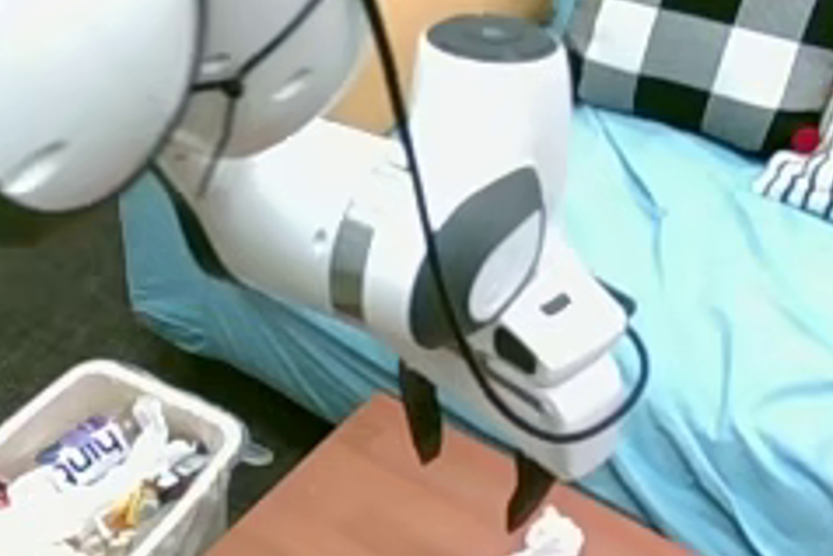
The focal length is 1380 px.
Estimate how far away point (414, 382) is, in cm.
92.5
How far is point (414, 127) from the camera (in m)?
0.680
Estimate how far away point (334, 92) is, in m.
0.496
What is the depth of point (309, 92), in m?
0.483
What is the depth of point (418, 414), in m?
0.943
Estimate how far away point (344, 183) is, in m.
0.678
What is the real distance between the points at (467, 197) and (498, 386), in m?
0.191
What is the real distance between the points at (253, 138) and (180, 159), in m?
0.154
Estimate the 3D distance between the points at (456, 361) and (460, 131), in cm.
20.8
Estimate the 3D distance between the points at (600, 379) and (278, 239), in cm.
21.3
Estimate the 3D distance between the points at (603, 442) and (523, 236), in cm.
17.1
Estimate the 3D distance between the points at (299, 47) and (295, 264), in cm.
23.7
